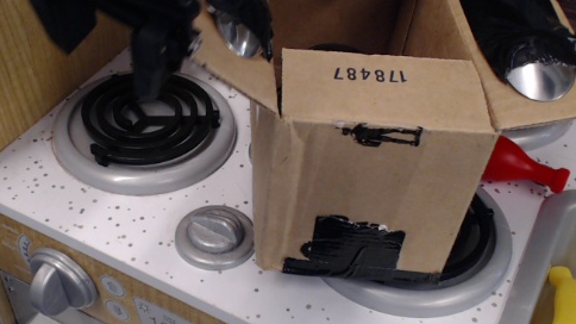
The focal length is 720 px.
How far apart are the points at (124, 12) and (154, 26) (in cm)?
1.9
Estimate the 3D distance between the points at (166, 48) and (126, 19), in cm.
2.3
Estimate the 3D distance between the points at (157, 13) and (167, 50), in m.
0.018
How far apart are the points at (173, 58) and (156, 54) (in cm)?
3.8
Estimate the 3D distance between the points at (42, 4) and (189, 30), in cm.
7.8
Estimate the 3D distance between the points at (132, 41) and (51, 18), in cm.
5.5
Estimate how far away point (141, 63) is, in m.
0.329
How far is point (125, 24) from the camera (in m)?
0.330
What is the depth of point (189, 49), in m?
0.318
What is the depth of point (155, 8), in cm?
30.2
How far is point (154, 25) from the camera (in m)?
0.314
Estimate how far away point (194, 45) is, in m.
0.320
